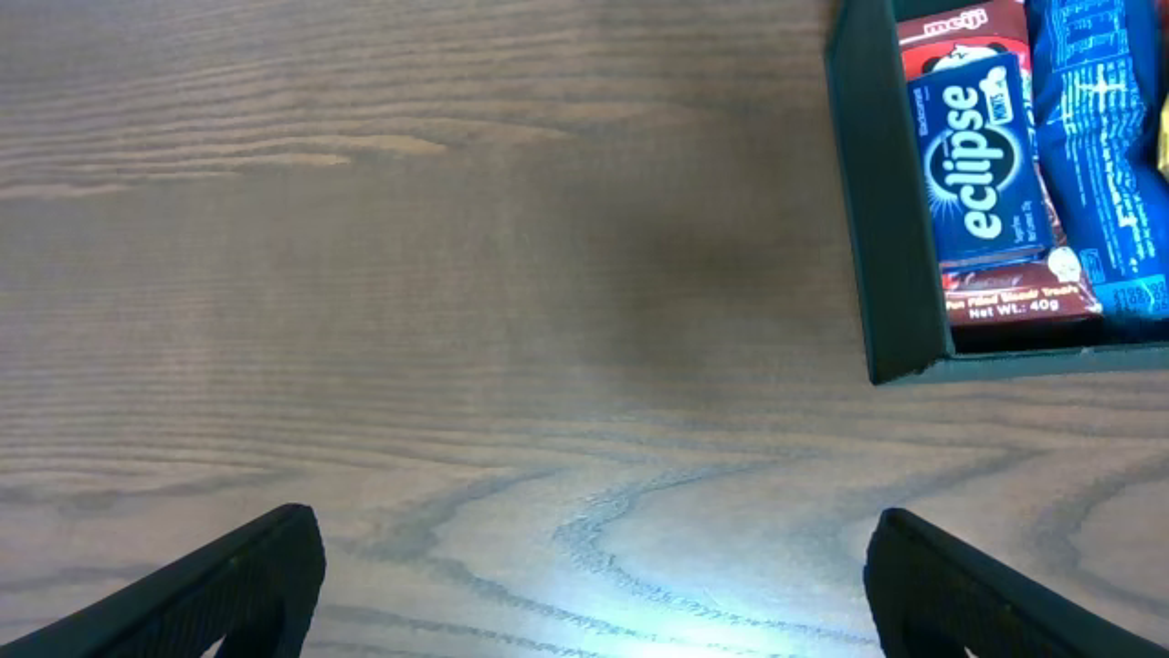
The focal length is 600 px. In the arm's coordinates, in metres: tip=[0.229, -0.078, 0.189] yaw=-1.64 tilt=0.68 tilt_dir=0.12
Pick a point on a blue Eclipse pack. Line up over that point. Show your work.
Blue Eclipse pack: pixel (992, 227)
Where the gripper would land: (647, 485)
Error right in the picture ≈ 0.128 m
Error up in the picture ≈ 0.095 m
Picture right, in the arm's axes = (cos(yaw), sin(yaw)) = (cos(-1.64), sin(-1.64)) = (-0.069, -0.998)
Picture up, in the arm's axes = (-sin(yaw), cos(yaw)) = (0.998, -0.069)
Move = error right × picture right + error up × picture up = 0.128 × (-0.069, -0.998) + 0.095 × (0.998, -0.069) = (0.086, -0.134) m
Goal = tip + move = (0.229, -0.078) + (0.086, -0.134) = (0.315, -0.212) m
Distance to move = √(0.086² + (-0.134)²) = 0.159 m
Lined up already (within 0.02 m)? 0.159 ≥ 0.02, so no
